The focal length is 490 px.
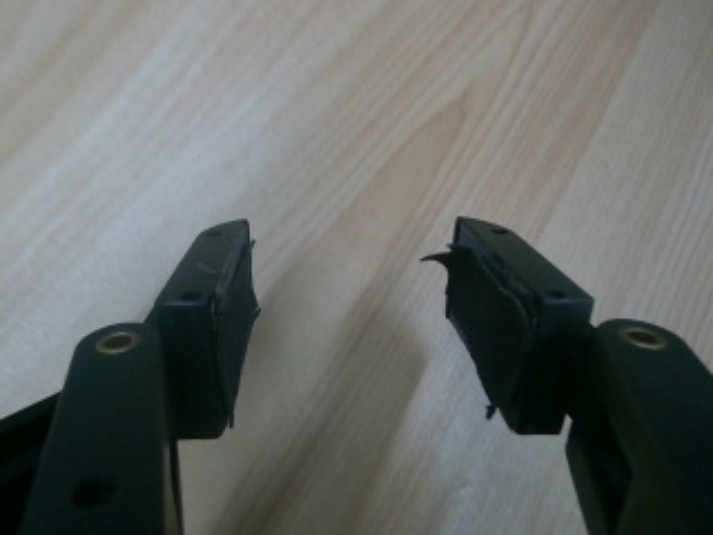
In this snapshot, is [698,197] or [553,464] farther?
[698,197]

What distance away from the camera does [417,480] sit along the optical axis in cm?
10.8

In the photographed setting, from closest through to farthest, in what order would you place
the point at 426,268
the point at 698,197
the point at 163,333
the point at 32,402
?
the point at 163,333 → the point at 32,402 → the point at 426,268 → the point at 698,197

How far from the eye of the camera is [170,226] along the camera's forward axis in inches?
4.63

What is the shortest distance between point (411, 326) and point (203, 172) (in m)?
0.07

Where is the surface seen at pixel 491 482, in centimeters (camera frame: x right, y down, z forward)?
(3.0, 4.8, 11.1)

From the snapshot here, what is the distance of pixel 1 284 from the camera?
0.10 metres

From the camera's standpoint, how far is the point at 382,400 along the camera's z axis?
113 mm

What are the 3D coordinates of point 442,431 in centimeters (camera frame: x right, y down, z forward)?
(1.9, 3.8, 11.3)

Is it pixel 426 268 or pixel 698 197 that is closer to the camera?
pixel 426 268

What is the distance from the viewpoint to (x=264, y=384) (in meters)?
0.11

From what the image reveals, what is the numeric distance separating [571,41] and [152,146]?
0.14 metres

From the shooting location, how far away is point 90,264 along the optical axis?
0.11 m

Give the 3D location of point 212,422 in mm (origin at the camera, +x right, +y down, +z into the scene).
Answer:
(-23, 25, 76)

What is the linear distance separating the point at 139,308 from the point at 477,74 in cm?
12.2

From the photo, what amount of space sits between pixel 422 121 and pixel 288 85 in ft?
0.13

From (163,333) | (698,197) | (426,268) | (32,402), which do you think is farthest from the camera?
(698,197)

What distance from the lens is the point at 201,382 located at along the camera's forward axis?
7.5 cm

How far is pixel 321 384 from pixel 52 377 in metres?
0.06

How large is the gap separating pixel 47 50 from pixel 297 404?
120 mm

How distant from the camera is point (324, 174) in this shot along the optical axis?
13.1 cm

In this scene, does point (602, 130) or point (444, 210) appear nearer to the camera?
point (444, 210)

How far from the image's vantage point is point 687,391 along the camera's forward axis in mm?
64
